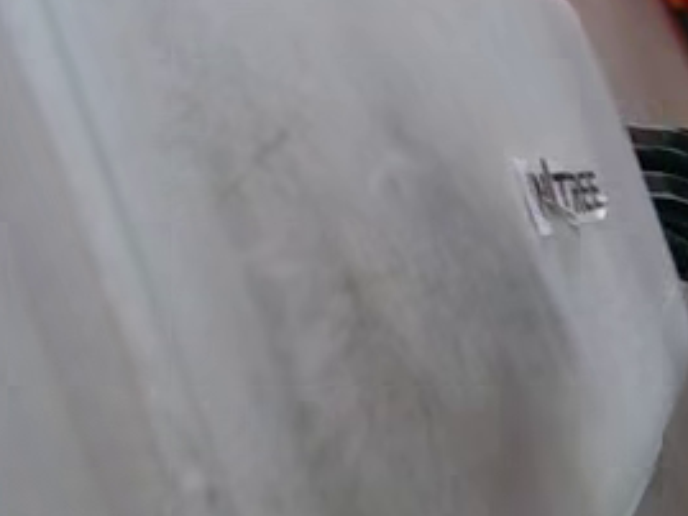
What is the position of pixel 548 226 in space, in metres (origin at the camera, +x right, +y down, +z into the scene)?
(0.026, -0.004, 0.131)

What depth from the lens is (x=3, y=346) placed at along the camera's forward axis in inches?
2.35

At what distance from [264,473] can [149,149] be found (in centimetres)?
2.0

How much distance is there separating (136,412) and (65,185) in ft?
0.044

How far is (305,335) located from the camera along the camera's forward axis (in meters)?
0.065

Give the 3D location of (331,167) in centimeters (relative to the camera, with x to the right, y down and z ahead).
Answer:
(-0.1, -0.7, 8.0)

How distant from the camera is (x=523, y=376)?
100mm

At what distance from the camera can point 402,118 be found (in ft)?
0.323

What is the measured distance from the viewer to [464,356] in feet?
0.289

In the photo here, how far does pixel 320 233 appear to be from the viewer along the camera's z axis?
7.3 cm

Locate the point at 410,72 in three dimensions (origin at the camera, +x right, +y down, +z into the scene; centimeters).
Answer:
(0.7, -1.9, 10.5)

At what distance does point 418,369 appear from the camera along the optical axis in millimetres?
78

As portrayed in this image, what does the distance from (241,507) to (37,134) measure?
0.024 m

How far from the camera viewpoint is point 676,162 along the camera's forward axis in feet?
0.829

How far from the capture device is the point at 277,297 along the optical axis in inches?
2.53
